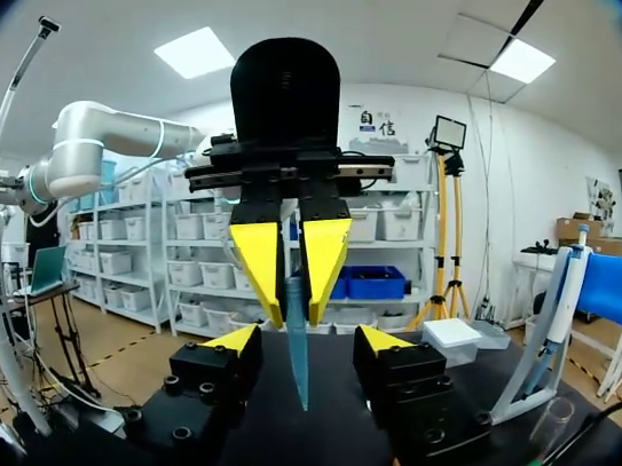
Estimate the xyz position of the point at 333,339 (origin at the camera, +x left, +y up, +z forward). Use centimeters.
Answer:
(-6.2, -28.4, 60.1)

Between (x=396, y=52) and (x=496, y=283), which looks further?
(x=496, y=283)

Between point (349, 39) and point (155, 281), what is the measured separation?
9.904 ft

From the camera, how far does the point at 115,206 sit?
2181mm

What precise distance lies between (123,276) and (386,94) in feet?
11.723

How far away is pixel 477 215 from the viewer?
2057mm

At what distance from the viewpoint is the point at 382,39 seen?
1489 millimetres

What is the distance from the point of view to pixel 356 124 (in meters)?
2.243

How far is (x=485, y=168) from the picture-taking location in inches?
80.30

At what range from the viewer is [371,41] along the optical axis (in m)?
1.539

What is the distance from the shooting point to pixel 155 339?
5.975ft

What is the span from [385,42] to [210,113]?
209.1cm

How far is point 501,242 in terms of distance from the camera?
202.5cm

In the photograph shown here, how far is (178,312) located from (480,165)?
140.92 inches

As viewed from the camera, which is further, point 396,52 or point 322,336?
point 396,52

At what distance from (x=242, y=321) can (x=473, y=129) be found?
3.034 metres

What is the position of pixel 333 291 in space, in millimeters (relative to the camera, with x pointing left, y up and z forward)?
(-165, -418, 1698)

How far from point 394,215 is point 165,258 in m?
2.010

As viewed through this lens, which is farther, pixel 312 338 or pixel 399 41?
pixel 399 41

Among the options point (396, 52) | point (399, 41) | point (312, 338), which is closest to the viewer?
point (312, 338)

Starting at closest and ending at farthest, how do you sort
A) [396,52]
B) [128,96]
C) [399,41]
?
[399,41]
[396,52]
[128,96]

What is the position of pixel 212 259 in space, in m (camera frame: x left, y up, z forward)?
(1.054, -0.277, 2.430)

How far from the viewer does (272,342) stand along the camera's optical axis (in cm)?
57.9
